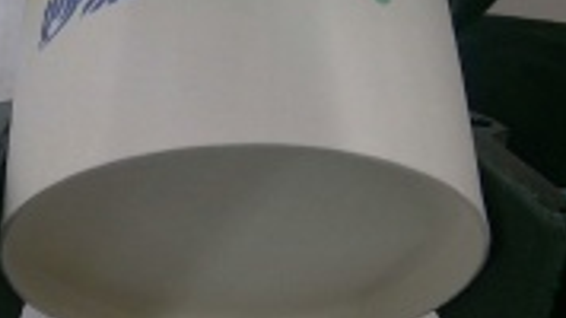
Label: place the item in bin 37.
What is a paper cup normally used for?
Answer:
Holding drinks
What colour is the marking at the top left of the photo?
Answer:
The marking at the top left is blue.
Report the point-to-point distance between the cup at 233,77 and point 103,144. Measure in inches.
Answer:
0.5 inches
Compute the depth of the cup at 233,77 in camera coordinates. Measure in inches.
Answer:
2.5 inches
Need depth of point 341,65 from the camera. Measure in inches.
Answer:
2.6 inches
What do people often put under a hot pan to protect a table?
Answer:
A trivet
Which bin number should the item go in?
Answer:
The item should go in bin 37.
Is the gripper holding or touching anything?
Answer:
It appears to be holding a pale, round paper-cup-like object with its hollow end in view.
